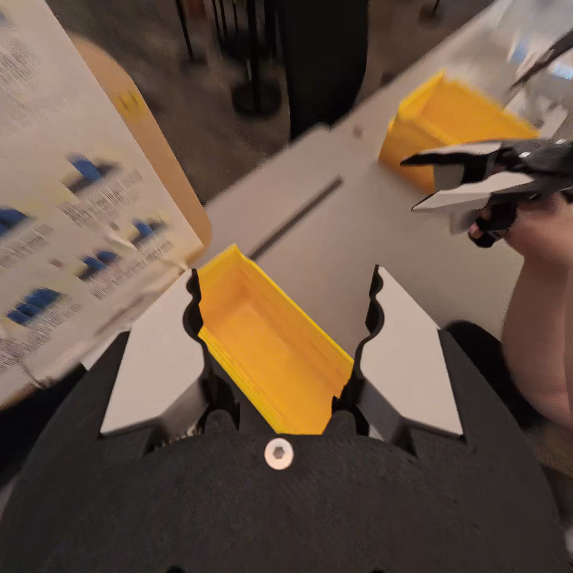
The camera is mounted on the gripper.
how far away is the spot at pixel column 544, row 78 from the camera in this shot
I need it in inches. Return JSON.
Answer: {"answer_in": 31.2}
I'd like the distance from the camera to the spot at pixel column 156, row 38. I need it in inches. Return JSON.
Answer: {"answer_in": 80.8}
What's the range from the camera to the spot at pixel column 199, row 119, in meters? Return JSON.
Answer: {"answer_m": 1.710}
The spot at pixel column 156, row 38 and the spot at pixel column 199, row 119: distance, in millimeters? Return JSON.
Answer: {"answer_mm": 1103}
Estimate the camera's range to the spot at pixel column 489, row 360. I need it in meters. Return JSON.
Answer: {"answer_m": 0.430}
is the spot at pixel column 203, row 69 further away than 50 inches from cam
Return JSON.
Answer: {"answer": true}
